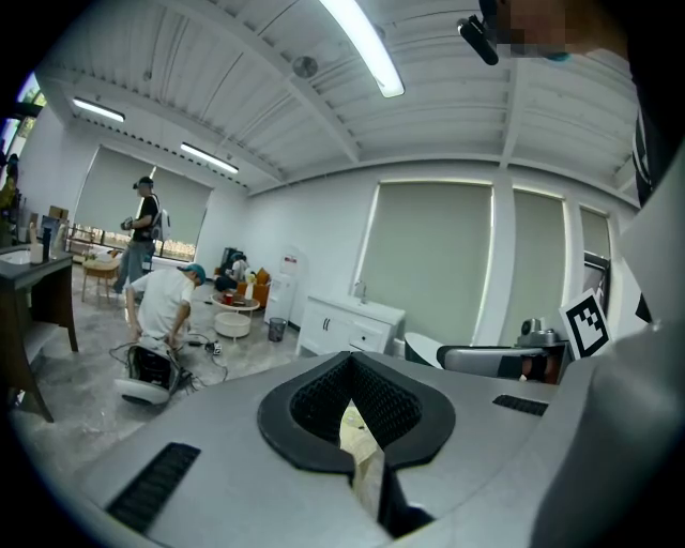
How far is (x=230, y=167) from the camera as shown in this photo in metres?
2.307

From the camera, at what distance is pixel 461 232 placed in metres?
1.606

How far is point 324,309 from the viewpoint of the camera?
5.362 feet

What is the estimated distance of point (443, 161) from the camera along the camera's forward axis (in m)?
1.708

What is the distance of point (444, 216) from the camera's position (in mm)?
1722

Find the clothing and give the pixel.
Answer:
[359, 440]

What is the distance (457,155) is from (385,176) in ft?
3.272

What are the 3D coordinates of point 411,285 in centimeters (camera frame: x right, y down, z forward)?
(75.9, 13.5, 182.1)

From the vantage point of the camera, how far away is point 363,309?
143.7 centimetres

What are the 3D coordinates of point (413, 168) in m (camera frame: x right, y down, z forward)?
(0.921, -1.451, 1.911)

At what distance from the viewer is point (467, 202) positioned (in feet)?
5.235

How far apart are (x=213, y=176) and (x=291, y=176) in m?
2.468

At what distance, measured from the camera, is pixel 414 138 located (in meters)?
1.580

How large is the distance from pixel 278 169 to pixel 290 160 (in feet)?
1.750

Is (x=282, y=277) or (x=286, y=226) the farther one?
(x=286, y=226)

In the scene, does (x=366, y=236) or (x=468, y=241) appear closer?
(x=468, y=241)

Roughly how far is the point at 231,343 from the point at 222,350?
0.201 m

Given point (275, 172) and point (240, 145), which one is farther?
point (275, 172)
